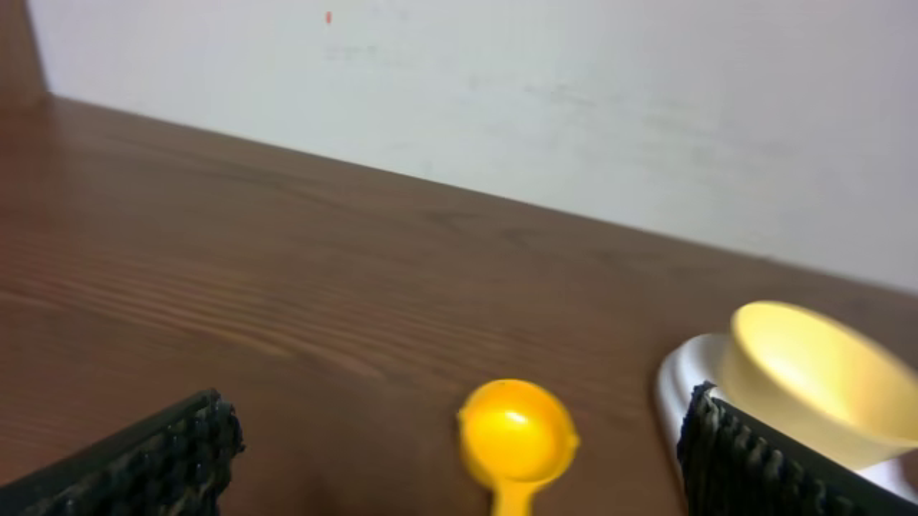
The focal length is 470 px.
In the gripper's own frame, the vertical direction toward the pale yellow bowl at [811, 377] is down.
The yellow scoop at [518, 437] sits 21.5cm from the gripper's fingertips.
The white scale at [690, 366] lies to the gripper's right.
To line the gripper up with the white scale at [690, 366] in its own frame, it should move 16.2cm to the right and 14.1cm down.
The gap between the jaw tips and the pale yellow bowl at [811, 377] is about 35.5cm.
